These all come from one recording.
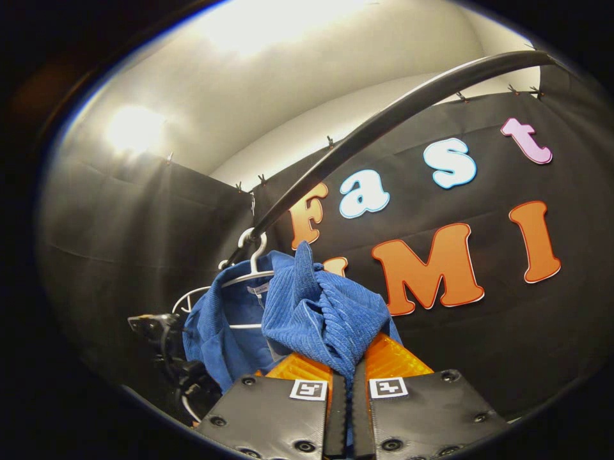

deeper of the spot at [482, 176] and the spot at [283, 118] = spot at [283, 118]
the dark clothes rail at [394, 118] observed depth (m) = 0.11
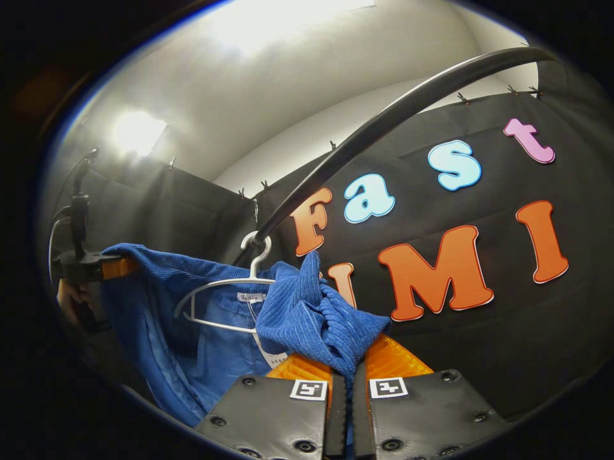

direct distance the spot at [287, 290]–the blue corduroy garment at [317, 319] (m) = 0.04
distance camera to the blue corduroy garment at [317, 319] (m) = 0.10
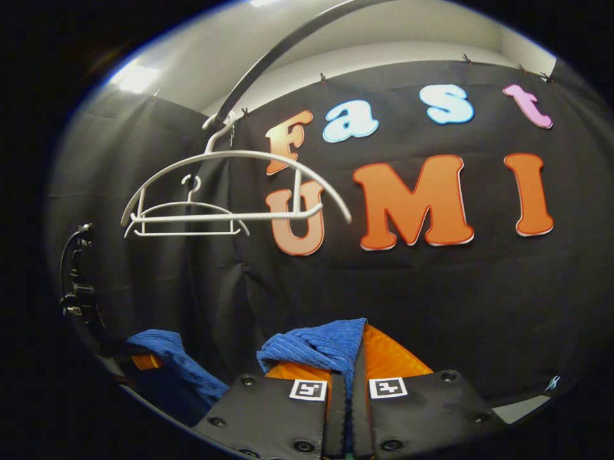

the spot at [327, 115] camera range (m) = 0.83
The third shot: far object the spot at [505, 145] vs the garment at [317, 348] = spot at [505, 145]
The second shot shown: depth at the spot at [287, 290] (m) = 0.14
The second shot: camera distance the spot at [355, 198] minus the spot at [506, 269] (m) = 0.53
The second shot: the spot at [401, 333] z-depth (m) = 0.63
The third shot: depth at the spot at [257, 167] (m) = 1.06
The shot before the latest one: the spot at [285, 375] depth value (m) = 0.07
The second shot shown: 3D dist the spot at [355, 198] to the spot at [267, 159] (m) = 1.36
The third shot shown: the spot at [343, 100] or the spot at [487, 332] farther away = spot at [343, 100]
